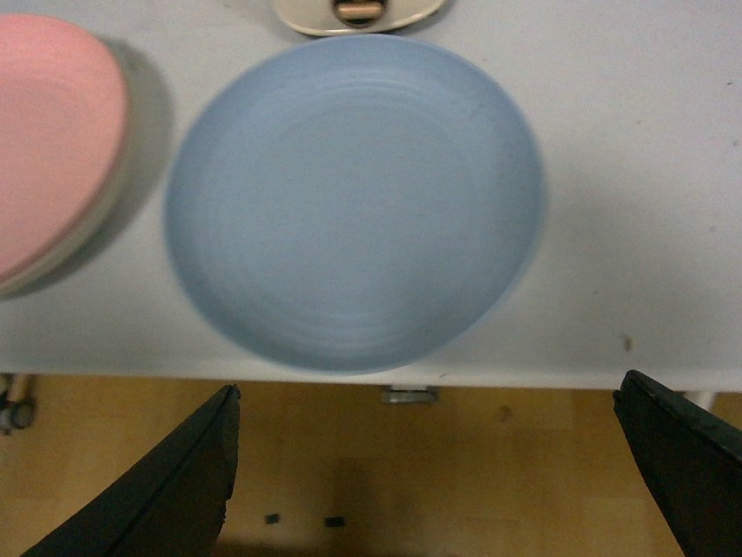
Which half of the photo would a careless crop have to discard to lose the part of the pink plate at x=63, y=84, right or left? Left.
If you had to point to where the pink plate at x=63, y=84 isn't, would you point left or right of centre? Right.
